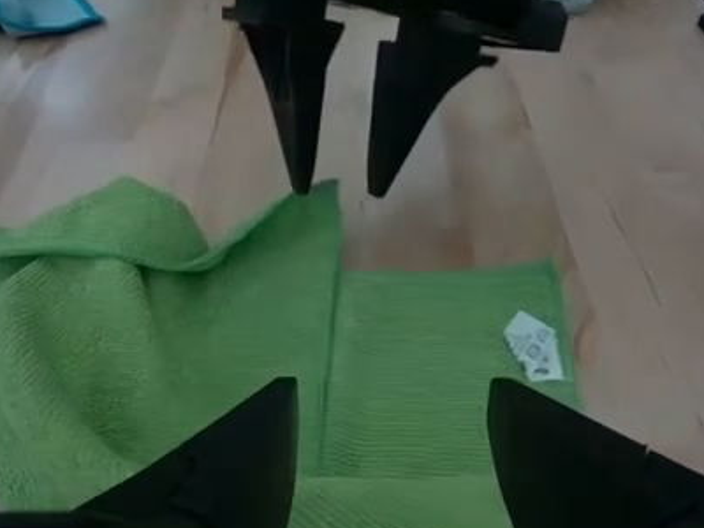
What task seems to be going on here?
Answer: Robot grippers seem to be folding or unfolding a green cloth.
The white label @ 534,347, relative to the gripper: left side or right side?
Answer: right
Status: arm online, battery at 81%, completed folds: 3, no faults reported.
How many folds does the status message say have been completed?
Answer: 3 folds
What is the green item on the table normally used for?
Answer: Wiping or drying things
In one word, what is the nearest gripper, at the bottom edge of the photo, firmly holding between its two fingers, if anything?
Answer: Nothing
